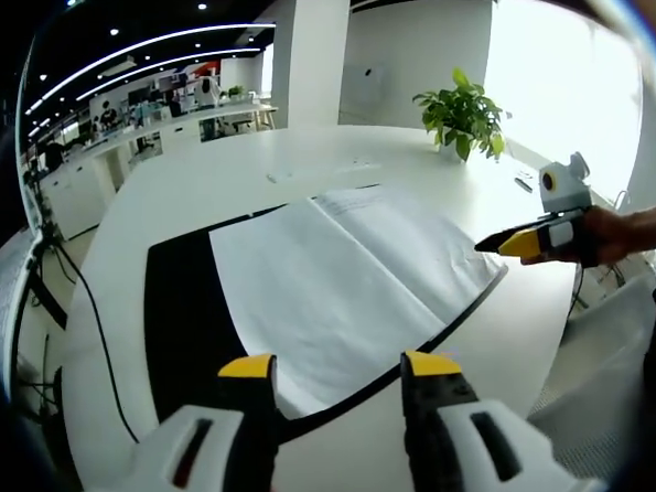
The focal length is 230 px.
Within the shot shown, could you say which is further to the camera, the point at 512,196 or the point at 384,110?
the point at 384,110

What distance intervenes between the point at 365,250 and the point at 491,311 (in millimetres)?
188

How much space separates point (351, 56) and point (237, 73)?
421.7cm

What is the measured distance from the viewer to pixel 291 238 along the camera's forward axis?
32.3 centimetres

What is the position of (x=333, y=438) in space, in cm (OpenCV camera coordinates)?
(0.2, 15.0, 13.6)

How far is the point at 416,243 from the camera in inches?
12.53

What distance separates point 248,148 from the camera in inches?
27.91

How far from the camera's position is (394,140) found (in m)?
0.922

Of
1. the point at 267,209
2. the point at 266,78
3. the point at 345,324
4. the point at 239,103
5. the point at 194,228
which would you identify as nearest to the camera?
the point at 345,324

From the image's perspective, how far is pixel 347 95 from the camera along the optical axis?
10.152 ft

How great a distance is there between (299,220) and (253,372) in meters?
0.286

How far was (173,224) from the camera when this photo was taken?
348 millimetres

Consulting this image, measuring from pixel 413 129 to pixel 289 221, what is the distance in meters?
1.351

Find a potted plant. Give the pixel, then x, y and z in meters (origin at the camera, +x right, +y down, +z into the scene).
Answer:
(462,117), at (0.477, -0.467, 0.641)

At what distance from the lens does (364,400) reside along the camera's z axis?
162mm

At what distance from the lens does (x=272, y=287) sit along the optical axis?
0.254 meters

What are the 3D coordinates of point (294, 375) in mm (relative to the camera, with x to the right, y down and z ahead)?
(-30, 111, 177)

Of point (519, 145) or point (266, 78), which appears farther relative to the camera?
point (266, 78)
